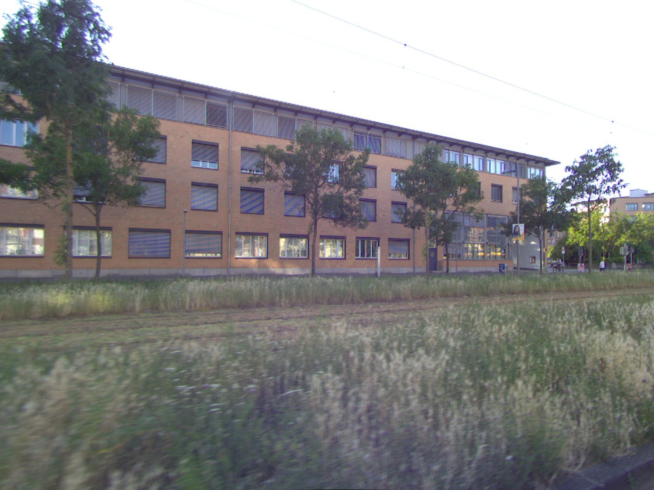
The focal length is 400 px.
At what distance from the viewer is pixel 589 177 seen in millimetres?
23592

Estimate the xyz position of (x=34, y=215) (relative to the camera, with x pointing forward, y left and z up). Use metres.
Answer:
(26.54, 18.61, 1.79)

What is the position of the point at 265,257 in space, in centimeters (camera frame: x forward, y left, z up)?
(3356, 511, -100)

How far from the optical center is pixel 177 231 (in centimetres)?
3046

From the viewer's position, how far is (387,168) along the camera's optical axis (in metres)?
39.6

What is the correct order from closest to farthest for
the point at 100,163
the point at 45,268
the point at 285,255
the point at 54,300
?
the point at 54,300
the point at 100,163
the point at 45,268
the point at 285,255

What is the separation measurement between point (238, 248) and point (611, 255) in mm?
69984

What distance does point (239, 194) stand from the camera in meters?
32.9

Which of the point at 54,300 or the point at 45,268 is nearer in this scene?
the point at 54,300

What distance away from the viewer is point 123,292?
1040 centimetres

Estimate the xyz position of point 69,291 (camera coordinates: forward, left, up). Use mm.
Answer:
(10469, 6510, -1136)

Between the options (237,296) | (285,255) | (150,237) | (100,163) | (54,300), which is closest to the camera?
(54,300)

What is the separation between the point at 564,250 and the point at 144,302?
67.8m

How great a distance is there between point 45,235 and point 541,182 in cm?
4190

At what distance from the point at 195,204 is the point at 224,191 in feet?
7.81

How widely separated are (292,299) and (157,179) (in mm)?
22203

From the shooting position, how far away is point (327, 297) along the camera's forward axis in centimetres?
1279

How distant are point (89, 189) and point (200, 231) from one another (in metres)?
8.67

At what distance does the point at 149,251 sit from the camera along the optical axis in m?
29.8

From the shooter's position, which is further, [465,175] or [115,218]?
[465,175]

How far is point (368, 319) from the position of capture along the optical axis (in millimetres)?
9082

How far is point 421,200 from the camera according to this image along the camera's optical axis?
17257mm

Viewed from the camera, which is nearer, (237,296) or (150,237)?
(237,296)
